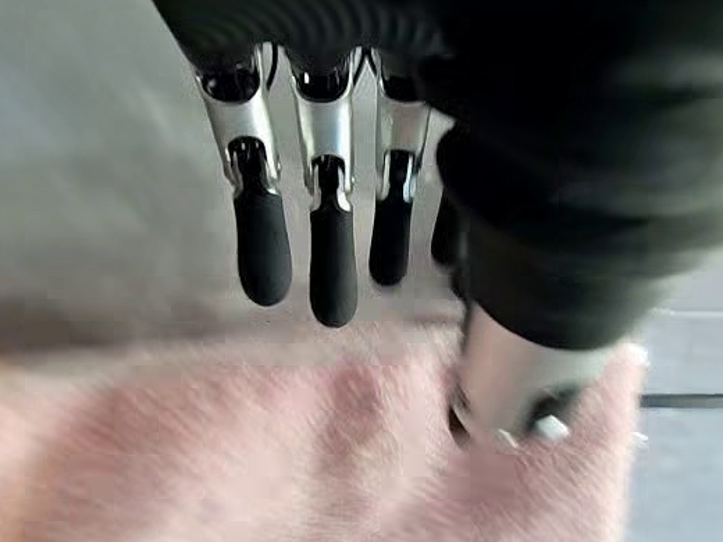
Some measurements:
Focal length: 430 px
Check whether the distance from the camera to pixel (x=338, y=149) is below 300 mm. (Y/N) Y.
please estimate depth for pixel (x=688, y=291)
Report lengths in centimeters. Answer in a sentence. From the viewpoint of this photo, pixel (x=688, y=291) is 20.4 cm away.
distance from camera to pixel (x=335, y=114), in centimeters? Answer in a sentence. The camera sees pixel (x=335, y=114) at a depth of 14.7 cm.
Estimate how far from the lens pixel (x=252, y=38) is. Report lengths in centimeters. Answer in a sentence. Measured from the camera, pixel (x=252, y=38) is 7.2 cm away.
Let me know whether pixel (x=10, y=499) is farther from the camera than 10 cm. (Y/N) Y.
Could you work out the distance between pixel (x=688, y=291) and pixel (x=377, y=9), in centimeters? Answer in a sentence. Pixel (x=377, y=9) lies at a distance from pixel (x=688, y=291) of about 22.1 cm.
